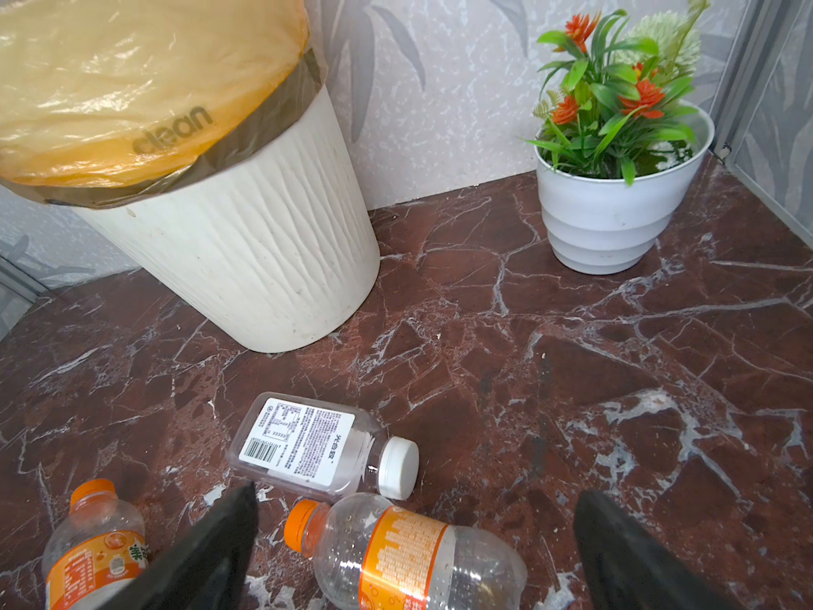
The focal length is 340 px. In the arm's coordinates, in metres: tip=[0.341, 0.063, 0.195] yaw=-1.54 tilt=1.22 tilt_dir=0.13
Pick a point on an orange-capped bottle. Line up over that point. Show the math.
Orange-capped bottle: pixel (93, 560)
Going straight down, the gripper lands at: (472, 571)
Offset right in the picture ≈ -0.275 m
Offset up in the picture ≈ 0.017 m
Picture right, in the arm's axes = (cos(yaw), sin(yaw)) = (cos(-1.54), sin(-1.54)) = (0.031, -1.000)
Picture up, in the arm's axes = (-sin(yaw), cos(yaw)) = (1.000, 0.031)
Move = offset right × picture right + offset up × picture up = -0.275 × (0.031, -1.000) + 0.017 × (1.000, 0.031) = (0.008, 0.276) m
Target = tip + move = (0.341, 0.063) + (0.008, 0.276) = (0.349, 0.339) m
Length of the move = √(0.008² + 0.276²) = 0.276 m
Lined up before the move (within 0.02 m)? 0.276 ≥ 0.02, so no
